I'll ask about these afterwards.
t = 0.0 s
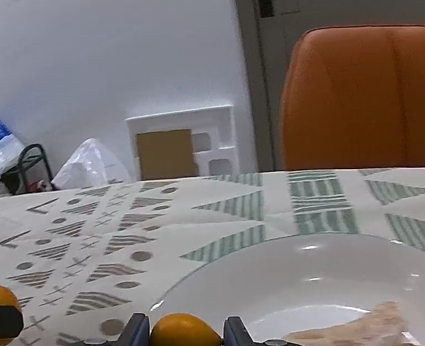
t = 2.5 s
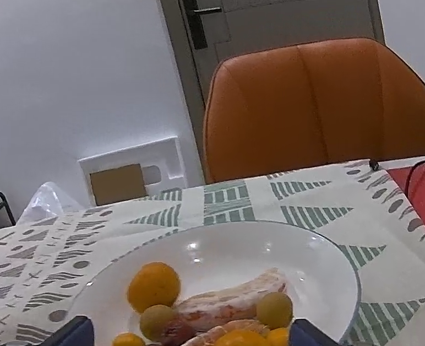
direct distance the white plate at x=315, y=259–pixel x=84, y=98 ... 166 cm.
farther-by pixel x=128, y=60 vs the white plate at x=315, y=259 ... 142 cm.
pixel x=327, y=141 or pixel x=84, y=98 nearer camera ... Pixel x=327, y=141.
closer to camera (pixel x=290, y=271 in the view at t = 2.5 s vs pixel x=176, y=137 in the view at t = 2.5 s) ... Pixel x=290, y=271 in the view at t = 2.5 s.
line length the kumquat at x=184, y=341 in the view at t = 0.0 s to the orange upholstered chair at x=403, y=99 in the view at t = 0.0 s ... 71 cm.
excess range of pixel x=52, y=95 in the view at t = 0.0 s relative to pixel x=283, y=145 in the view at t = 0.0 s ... 117 cm.
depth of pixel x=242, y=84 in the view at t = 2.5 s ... 79 cm.
